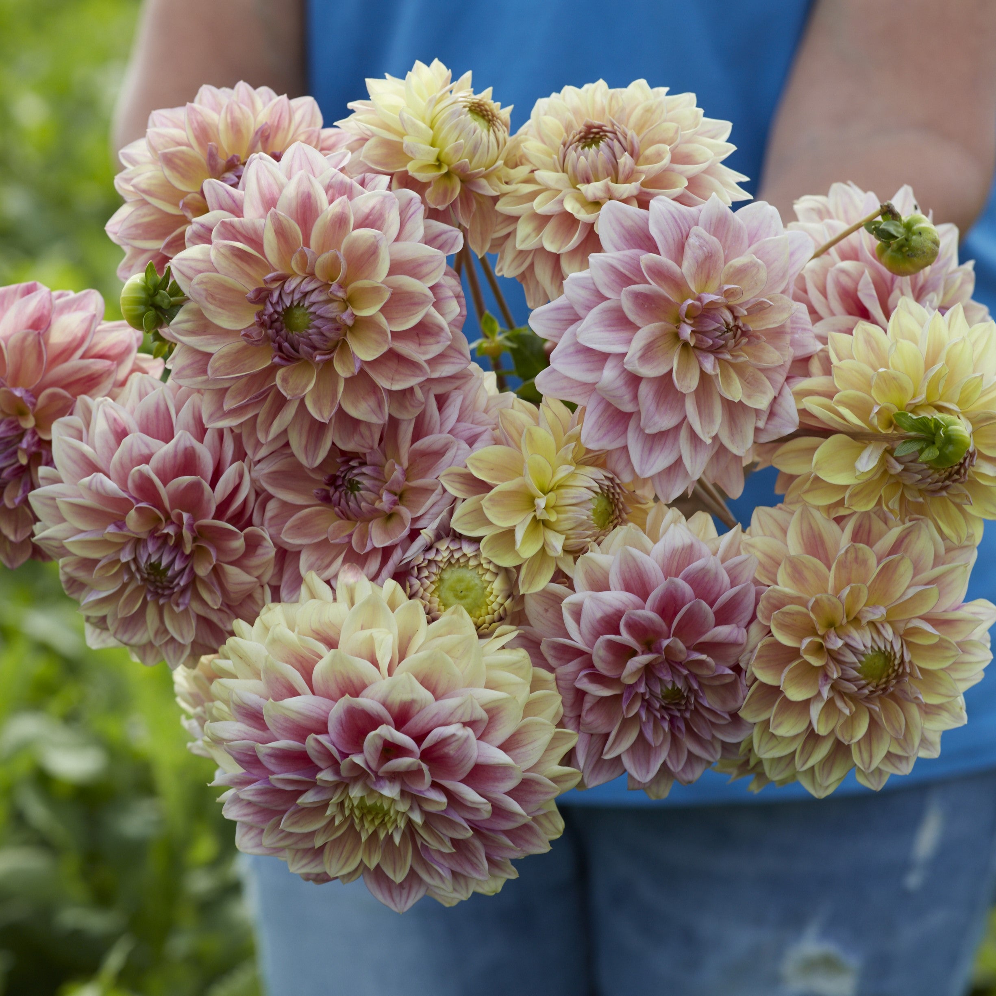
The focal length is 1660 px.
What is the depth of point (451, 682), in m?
0.58
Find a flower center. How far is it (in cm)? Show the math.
Location: (298, 319)
Endpoints: (246, 299), (349, 326)
Span in the image = √((349 − 246)² + (326 − 299)²) = 106 px
Actual span ≈ 3.9 cm
Distance from the camera = focal length × actual span ÷ span in the image = 1660 × 3.9 ÷ 106 = 61.1 cm
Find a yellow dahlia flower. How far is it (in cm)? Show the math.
Location: (600, 173)
Endpoints: (494, 245), (701, 111)
Span in the image = √((701 − 494)² + (245 − 111)²) = 247 px
Actual span ≈ 9.5 cm
Distance from the camera = focal length × actual span ÷ span in the image = 1660 × 9.5 ÷ 247 = 63.8 cm
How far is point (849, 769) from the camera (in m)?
0.64
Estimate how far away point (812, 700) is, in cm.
61.7
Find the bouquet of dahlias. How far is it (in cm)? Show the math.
Location: (516, 494)
Endpoints: (0, 403), (990, 515)
Span in the image = √((990 − 0)² + (515 − 403)²) = 996 px
Actual span ≈ 37.0 cm
Distance from the camera = focal length × actual span ÷ span in the image = 1660 × 37.0 ÷ 996 = 61.7 cm
